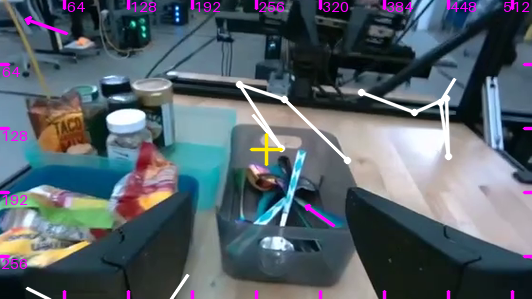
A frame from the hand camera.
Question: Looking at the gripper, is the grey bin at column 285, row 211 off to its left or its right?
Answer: right

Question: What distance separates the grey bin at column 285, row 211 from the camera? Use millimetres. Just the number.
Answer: 355

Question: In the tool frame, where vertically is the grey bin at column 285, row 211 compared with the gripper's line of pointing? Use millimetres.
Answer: down: 139

